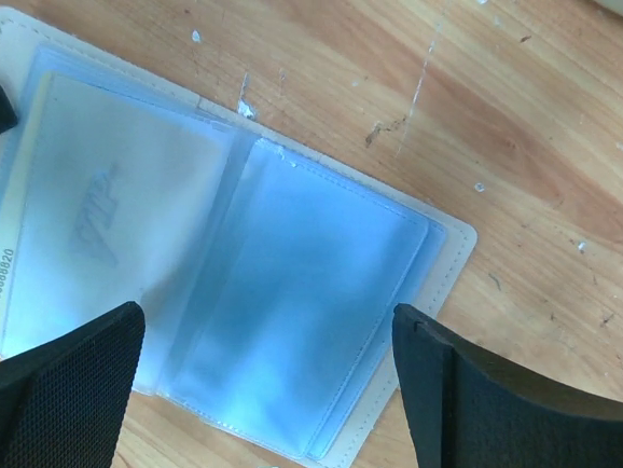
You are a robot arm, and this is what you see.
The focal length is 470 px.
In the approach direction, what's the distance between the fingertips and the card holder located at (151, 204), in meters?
0.029
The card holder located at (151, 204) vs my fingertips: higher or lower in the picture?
higher
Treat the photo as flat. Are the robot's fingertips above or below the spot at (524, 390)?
above
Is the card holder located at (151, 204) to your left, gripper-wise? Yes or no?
yes
